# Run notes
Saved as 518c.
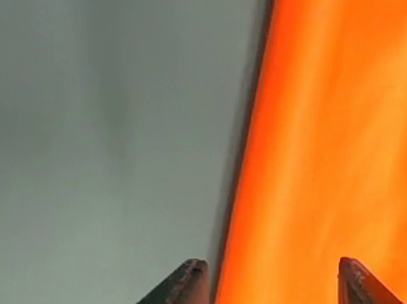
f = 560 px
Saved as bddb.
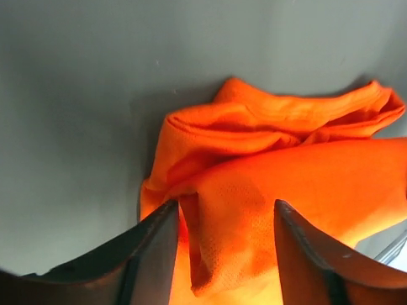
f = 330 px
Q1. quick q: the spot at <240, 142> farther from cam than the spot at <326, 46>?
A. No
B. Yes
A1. A

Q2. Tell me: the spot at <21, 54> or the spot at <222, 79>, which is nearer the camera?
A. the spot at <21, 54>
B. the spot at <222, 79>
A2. A

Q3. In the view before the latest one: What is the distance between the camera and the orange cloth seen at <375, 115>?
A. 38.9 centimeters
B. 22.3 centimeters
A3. B

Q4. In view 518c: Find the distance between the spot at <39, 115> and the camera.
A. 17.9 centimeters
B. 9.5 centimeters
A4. A

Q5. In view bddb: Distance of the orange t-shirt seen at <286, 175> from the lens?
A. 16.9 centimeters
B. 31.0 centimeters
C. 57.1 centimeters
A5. A

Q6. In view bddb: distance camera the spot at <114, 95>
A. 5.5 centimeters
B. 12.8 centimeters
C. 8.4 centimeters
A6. B

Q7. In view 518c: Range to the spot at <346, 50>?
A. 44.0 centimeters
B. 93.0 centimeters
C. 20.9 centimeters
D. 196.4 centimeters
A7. C

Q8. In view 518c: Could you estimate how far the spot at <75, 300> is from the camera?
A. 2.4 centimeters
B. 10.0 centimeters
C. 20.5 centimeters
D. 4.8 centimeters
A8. C

